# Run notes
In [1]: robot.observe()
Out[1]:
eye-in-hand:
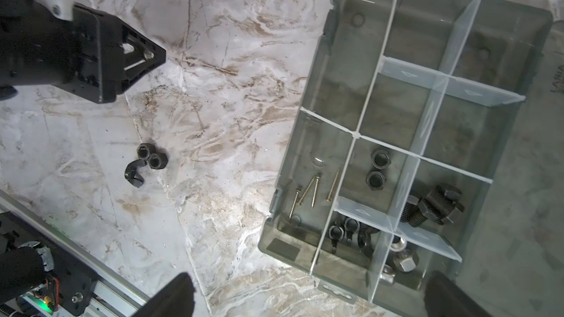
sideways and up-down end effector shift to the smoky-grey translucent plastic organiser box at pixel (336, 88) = 1.4 inches to the right; 0.7 inches up.
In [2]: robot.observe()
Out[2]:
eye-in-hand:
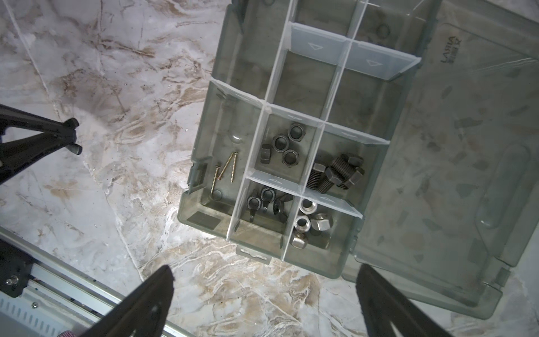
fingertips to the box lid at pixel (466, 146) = 9.6 inches to the right; 0.3 inches up; 5.9 inches forward.
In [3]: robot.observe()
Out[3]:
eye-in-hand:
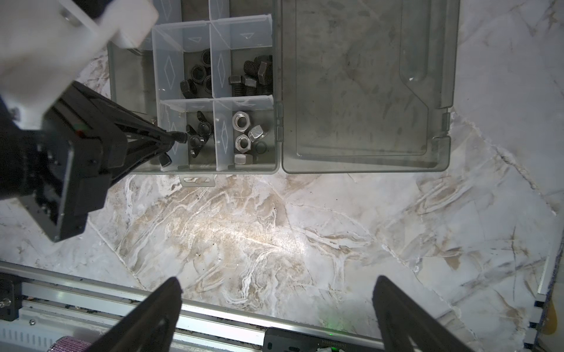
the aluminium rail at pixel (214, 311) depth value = 11.7 inches.
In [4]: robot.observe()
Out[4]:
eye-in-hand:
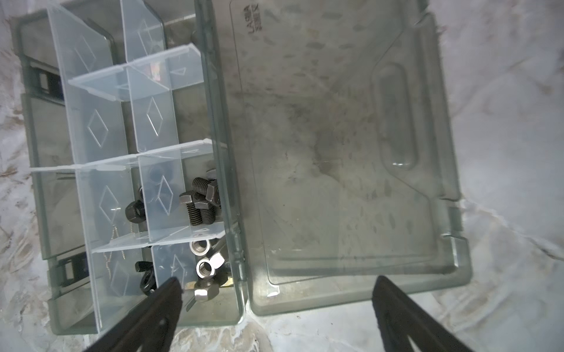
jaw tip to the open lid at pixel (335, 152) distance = 5.6 inches.
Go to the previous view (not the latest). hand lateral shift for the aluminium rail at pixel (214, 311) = 3.7 inches to the left.
